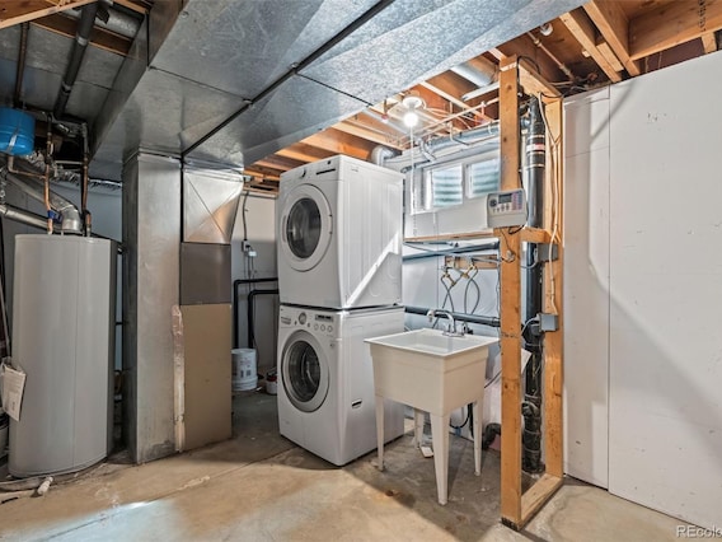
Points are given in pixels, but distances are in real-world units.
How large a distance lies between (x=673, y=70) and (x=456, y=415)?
2.56m

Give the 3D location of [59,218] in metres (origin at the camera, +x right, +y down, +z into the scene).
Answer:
(-2.16, -0.38, 2.71)

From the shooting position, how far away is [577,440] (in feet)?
7.85

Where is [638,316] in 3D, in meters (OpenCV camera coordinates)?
(1.52, 0.25, 2.17)

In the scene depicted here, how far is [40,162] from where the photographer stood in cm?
264

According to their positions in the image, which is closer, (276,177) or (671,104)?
(671,104)

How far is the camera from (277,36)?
1.38 m

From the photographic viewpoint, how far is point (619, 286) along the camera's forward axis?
7.33 feet

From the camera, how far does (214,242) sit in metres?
2.94

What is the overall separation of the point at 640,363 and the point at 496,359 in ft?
3.04

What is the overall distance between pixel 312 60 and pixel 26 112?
6.89 feet

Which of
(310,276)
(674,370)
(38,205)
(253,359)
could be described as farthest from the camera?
(253,359)

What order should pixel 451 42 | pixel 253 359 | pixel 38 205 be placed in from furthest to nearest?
pixel 253 359 → pixel 38 205 → pixel 451 42

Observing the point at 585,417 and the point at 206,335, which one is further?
the point at 206,335

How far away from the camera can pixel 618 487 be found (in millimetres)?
2221

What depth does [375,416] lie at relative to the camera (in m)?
2.70

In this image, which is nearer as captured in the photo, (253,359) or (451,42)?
(451,42)

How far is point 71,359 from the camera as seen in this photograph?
2.43 meters

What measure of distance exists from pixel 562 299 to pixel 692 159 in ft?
3.15

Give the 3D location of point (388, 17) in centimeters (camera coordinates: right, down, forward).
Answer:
(9, -85, 130)

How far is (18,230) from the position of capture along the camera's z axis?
319 centimetres

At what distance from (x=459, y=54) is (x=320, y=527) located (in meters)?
2.27

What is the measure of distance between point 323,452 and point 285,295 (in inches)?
44.4
